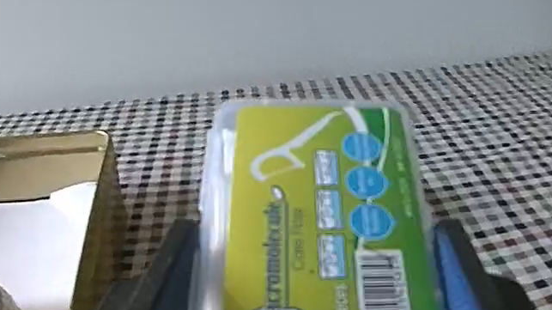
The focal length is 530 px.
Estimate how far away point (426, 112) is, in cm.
43.7
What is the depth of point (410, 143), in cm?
13.0
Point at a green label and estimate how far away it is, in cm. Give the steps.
Pixel: (314, 251)
Endpoints: (228, 237), (425, 237)
Span in pixels = 425 − 228 = 197 px
Physical span ≈ 4.2 cm
Distance = focal length × physical span ÷ span in pixels = 530 × 4.2 ÷ 197 = 11.3 cm
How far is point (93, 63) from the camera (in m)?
0.460
